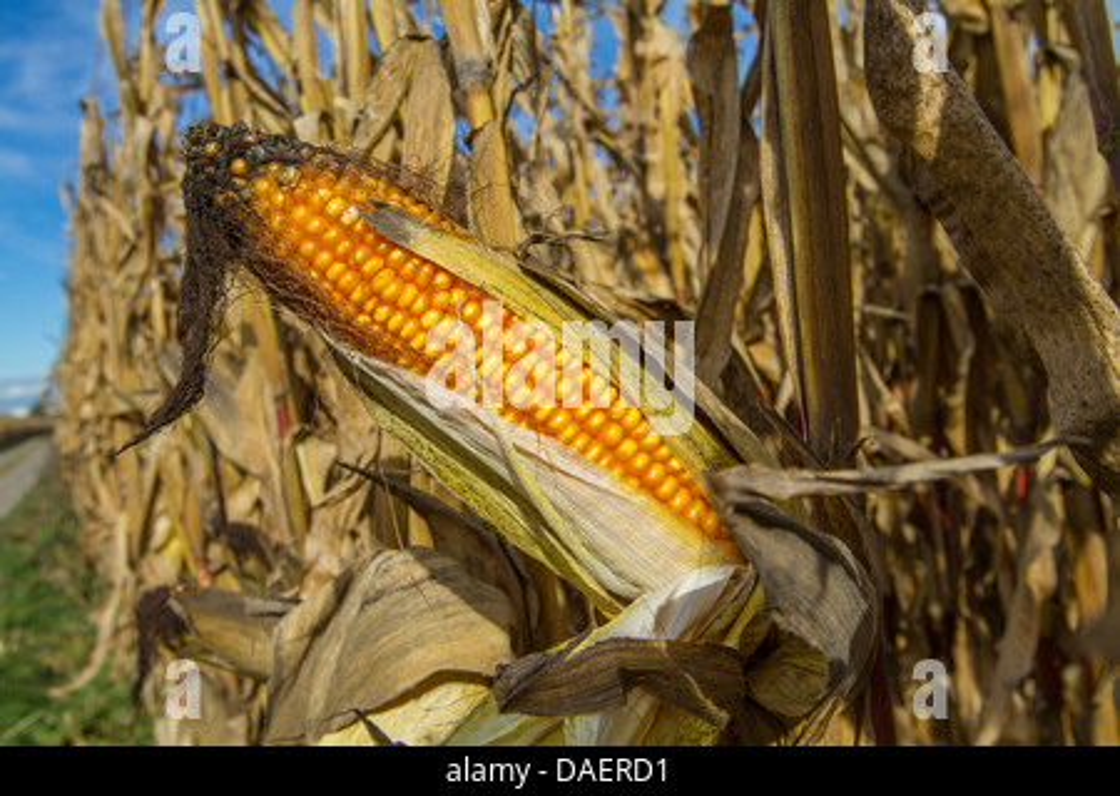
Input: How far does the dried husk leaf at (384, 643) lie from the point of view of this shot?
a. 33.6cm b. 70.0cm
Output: a
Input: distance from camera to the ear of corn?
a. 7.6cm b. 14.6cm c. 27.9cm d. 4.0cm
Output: c
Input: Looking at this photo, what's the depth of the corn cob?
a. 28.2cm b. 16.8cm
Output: a
